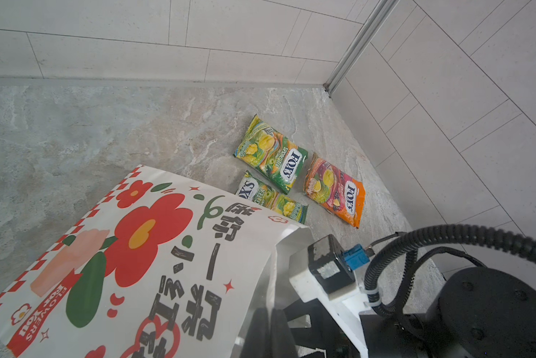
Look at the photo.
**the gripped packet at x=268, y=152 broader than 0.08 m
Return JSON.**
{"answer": true}

